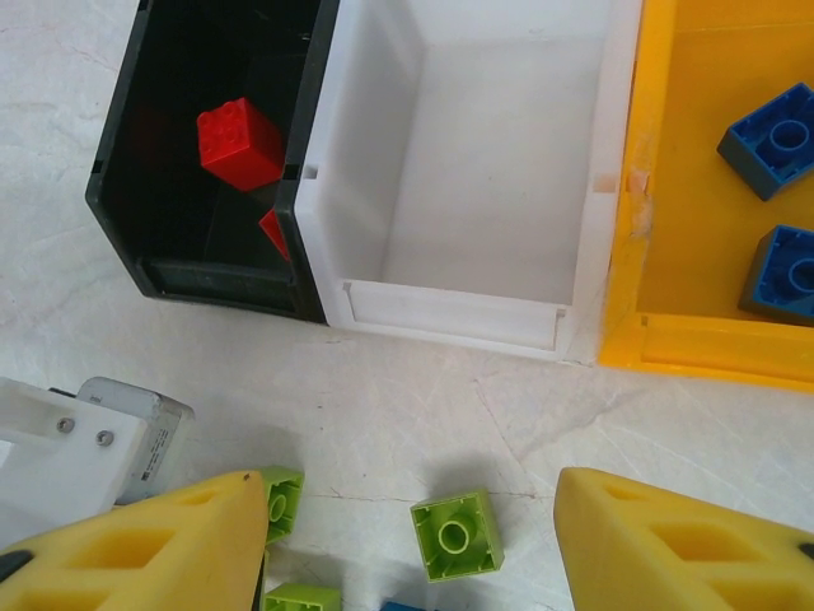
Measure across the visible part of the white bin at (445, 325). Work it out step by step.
Physical size ≈ 12.0 cm
Edges: (312, 139), (621, 183)
Size in the image = √((621 - 312)² + (183 - 139)²) = 312 px
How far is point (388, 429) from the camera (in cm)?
25.4
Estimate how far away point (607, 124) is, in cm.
16.7
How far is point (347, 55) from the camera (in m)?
0.209
